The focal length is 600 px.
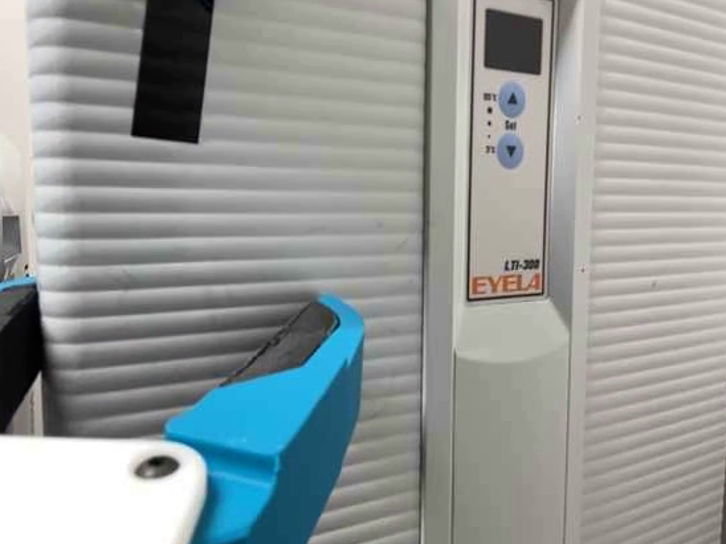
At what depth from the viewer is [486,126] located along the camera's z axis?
0.18m

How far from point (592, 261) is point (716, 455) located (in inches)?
4.44

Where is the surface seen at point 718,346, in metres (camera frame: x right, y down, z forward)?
(0.141, 0.029, 0.244)

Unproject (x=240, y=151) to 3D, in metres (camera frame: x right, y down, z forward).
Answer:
(-0.030, -0.030, 0.145)

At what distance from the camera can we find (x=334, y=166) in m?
0.16

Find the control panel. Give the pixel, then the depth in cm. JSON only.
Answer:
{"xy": [509, 142], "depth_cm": 18.7}

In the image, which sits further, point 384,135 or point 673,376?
point 673,376

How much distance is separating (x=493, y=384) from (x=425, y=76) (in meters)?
0.10

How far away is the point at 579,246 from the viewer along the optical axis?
0.20 metres

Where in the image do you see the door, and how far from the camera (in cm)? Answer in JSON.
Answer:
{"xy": [251, 181], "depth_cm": 14.8}

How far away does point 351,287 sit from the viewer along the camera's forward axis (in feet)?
0.54

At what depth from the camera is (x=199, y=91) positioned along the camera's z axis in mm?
139

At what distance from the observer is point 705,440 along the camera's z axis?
24.7 cm

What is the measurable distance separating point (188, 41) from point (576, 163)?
12.4 centimetres

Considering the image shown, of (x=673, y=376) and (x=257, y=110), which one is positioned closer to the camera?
(x=257, y=110)

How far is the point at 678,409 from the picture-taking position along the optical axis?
236 mm

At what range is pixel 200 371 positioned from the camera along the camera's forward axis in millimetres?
147

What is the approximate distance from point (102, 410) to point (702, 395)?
222mm

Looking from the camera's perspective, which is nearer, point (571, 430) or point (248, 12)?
point (248, 12)
